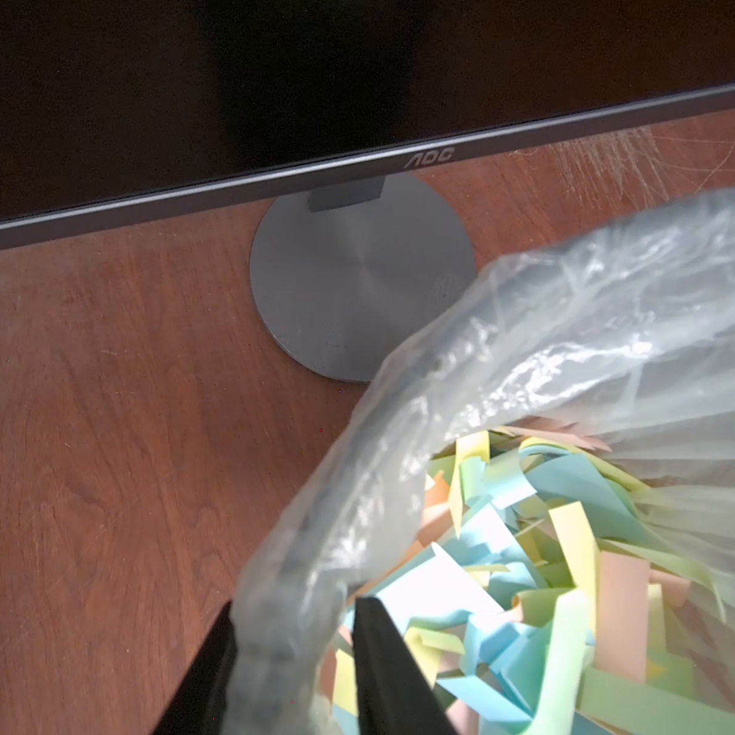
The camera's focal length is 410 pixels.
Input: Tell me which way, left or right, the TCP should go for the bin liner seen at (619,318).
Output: Right
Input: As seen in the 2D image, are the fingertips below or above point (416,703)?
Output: Above
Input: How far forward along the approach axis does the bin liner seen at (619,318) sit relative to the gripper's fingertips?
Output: Approx. 3.9 centimetres
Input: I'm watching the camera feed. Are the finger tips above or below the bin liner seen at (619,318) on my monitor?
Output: Below
